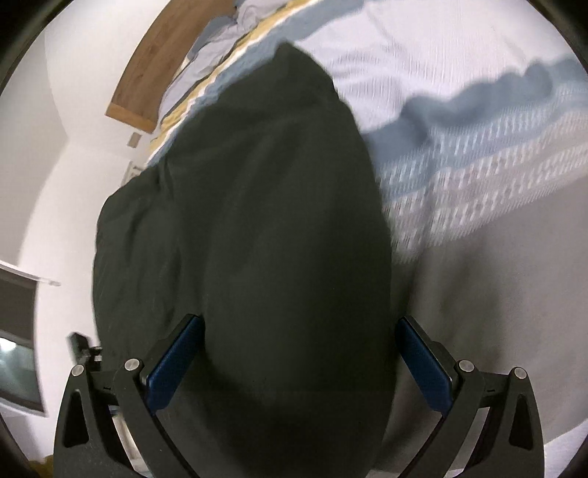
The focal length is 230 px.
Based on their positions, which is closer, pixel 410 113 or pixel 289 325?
pixel 289 325

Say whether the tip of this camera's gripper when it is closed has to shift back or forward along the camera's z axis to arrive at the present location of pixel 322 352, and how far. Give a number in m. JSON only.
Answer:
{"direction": "back", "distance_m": 0.038}

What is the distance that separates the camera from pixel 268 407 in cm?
8.3

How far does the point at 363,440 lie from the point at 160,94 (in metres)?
1.71

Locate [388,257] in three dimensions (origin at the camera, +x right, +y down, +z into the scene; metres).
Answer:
(0.047, 0.003, 0.114)

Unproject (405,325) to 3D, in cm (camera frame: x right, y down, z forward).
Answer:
(4.8, 3.4, 9.2)

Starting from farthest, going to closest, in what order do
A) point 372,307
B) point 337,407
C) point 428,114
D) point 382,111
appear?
point 382,111, point 428,114, point 372,307, point 337,407

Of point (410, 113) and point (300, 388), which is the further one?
point (410, 113)

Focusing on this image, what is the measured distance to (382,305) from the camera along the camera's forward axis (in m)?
0.10

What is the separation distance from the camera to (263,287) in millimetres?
104

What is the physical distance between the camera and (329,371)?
0.09 m

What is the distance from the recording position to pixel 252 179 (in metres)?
0.13

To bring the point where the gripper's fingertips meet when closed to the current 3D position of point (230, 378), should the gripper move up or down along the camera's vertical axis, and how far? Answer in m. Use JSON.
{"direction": "down", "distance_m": 0.024}

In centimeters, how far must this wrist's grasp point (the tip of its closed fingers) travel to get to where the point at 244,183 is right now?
8.5

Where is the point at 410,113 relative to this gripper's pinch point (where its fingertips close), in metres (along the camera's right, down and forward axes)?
(0.085, -0.145, 0.010)

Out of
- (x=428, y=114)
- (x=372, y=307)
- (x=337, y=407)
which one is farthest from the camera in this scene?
(x=428, y=114)

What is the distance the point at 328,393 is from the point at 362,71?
0.916 feet

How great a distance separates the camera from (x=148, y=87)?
907 millimetres

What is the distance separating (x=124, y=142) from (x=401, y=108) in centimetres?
206.7

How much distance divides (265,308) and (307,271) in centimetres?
2.5

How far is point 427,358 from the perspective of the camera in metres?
0.07

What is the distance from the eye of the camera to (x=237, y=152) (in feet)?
0.47

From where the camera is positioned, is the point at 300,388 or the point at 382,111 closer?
the point at 300,388

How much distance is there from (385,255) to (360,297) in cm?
2.8

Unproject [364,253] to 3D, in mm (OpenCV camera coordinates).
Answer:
(32, 1, 110)

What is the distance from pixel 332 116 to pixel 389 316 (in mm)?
136

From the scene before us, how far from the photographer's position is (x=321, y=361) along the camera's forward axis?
90 millimetres
